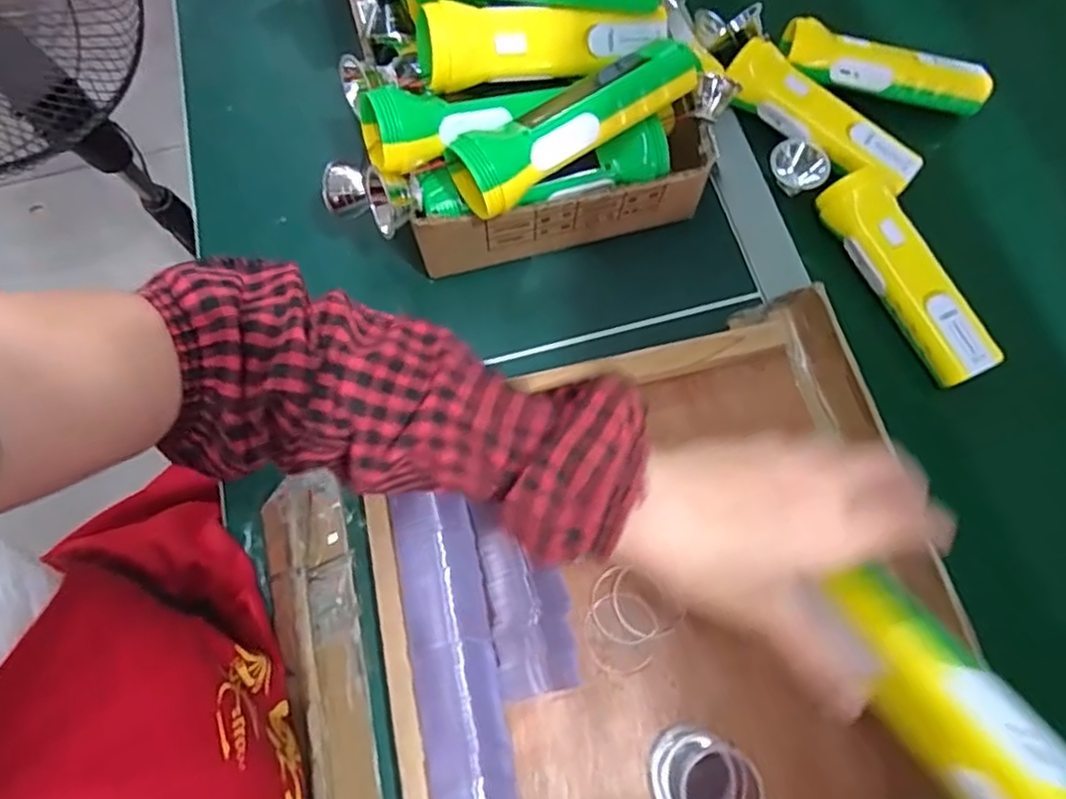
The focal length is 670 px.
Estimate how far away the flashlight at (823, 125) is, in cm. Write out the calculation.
Edge pixels: (734, 56), (905, 189)
Physical size ≈ 16.8 cm
Size in pixels = sqrt((905 - 734)^2 + (189 - 56)^2) = 217 px
Depth = focal length * physical size / size in pixels = 670 * 16.8 / 217 = 51.9 cm
